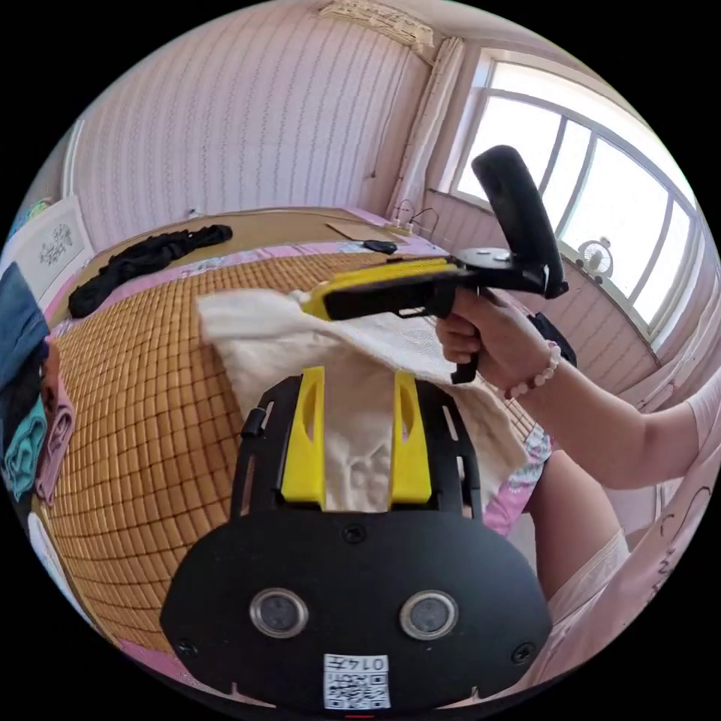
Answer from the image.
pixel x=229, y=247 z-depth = 695 mm
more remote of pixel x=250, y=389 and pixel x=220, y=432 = pixel x=250, y=389
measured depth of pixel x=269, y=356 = 353 mm
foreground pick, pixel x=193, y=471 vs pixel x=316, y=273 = pixel x=193, y=471
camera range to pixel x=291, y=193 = 1309 mm
